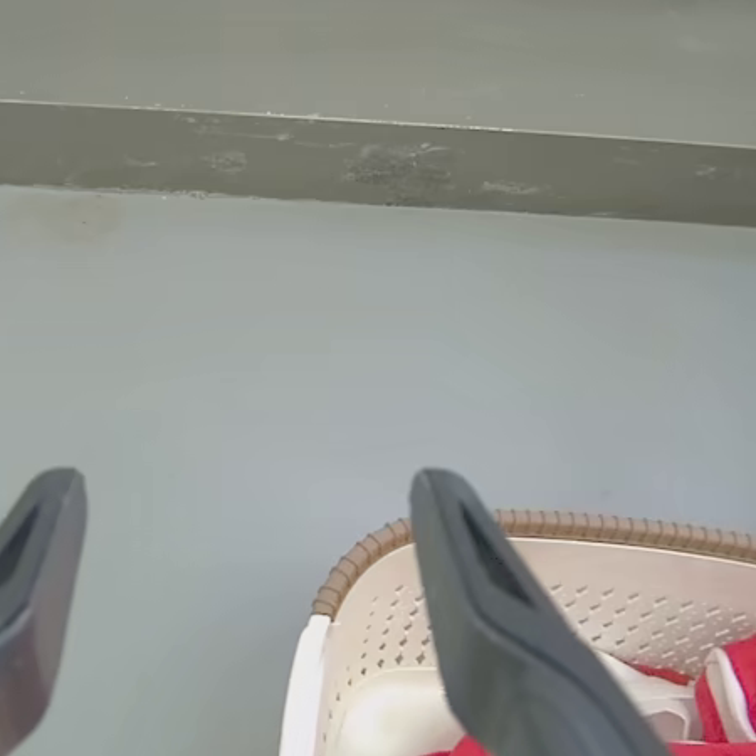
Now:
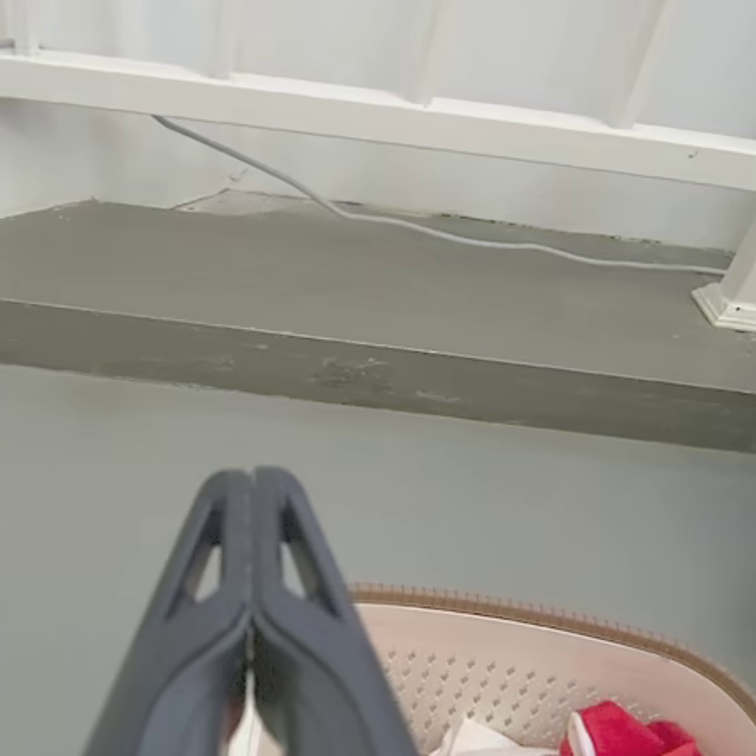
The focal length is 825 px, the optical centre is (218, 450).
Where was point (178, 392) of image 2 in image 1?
[178, 204]
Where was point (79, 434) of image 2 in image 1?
[57, 273]
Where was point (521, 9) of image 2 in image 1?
out of view
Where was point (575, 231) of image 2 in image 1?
out of view
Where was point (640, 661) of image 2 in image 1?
out of view
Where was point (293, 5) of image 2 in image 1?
out of view
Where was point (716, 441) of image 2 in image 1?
out of view
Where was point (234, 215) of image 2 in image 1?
out of view
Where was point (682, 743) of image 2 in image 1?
out of view
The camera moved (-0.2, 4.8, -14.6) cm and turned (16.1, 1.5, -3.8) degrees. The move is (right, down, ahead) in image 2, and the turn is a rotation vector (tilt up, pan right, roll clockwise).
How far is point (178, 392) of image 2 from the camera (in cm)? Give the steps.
Match in image 1: (178, 204)
Lens distortion: small
With the camera's turn undone = (178, 204) rotated by (-16.1, -1.5, 3.8) degrees = (167, 440)
Shift in y = 440 - 392 = 48 px
Pixels from centre = 440 - 450 = -10 px
Depth = (focal length * move down - pixels from centre * move ahead) / shift = (825 * 4.8 - (-10) * (-14.6)) / 48 = (3960 - 146) / 48 = 3814 / 48 = 79.5 cm
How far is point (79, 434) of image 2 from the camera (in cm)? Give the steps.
Match in image 1: (57, 273)
Lens distortion: small
With the camera's turn undone = (57, 273) rotated by (-16.1, -1.5, 3.8) degrees = (42, 496)
Shift in y = 496 - 434 = 62 px
Pixels from centre = 496 - 450 = 46 px
Depth = (focal length * move down - pixels from centre * move ahead) / shift = (825 * 4.8 - 46 * (-14.6)) / 62 = (3960 - (-671.6)) / 62 = 4631.6 / 62 = 74.7 cm
